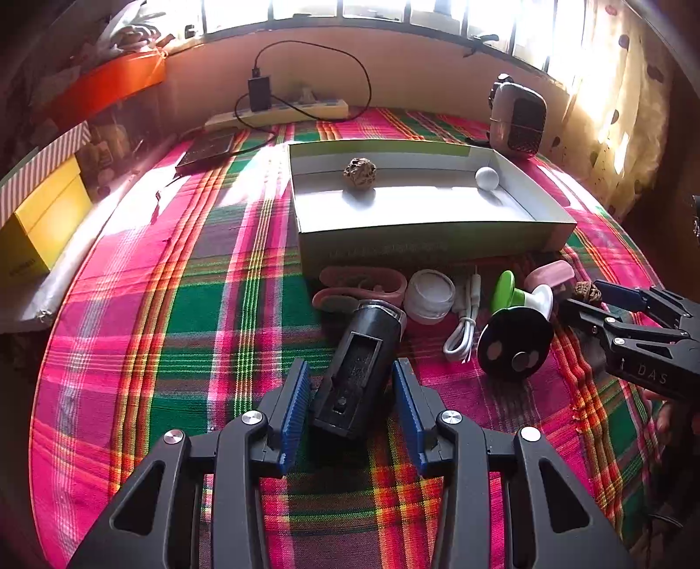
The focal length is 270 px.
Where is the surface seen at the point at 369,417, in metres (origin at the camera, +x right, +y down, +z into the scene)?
(0.008, 0.048, 0.101)

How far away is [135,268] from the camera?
16.7 centimetres

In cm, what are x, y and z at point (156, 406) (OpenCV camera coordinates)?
(-10.3, 5.8, 10.8)

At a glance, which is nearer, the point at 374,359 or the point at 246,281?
the point at 374,359

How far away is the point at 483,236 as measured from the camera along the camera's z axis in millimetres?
163

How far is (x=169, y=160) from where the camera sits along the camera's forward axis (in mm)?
305

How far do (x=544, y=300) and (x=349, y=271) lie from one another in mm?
114

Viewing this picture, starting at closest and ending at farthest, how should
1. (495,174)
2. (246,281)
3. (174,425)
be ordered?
(174,425) < (246,281) < (495,174)

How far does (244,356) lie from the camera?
132 mm

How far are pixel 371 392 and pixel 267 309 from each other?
0.258ft

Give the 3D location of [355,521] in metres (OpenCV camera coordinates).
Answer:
(0.002, 0.094, 0.084)

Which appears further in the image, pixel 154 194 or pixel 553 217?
pixel 154 194

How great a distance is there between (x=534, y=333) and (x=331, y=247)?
119 millimetres

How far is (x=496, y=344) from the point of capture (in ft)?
0.392

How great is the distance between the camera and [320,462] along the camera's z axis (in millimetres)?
101

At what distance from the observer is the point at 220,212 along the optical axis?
21.0 centimetres

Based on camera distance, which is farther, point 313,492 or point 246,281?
point 246,281

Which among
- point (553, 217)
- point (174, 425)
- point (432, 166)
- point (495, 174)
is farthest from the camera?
point (432, 166)

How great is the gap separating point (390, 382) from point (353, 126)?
15.50 inches

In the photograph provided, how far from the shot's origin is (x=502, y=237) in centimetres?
16.8

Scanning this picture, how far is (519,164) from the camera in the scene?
34.0 centimetres

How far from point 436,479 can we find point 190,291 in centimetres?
17.7

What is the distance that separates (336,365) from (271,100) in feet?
1.571
